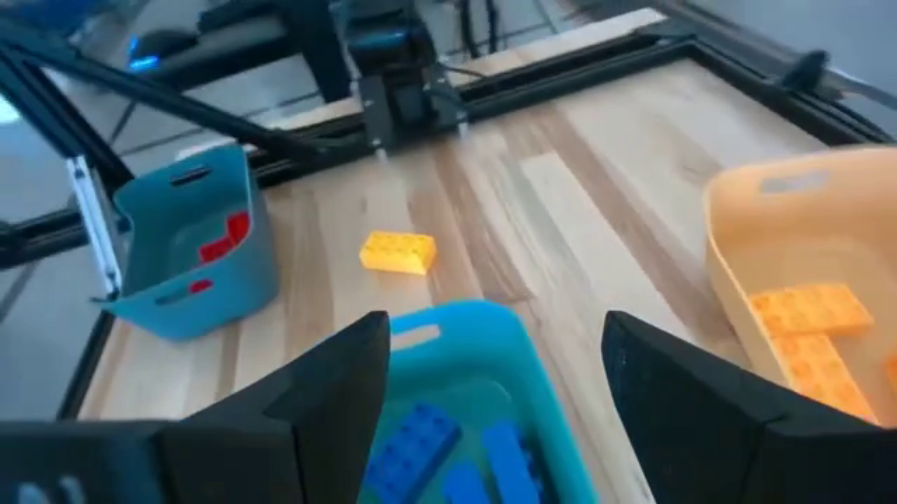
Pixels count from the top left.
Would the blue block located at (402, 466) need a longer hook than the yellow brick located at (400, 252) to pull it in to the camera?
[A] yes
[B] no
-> [B]
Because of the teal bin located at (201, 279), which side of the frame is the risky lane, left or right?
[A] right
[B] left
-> [B]
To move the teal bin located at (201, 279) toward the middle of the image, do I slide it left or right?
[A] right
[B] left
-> [A]
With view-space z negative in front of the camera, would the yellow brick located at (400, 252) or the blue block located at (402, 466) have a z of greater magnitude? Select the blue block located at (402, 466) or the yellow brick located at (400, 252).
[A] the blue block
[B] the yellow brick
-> [B]
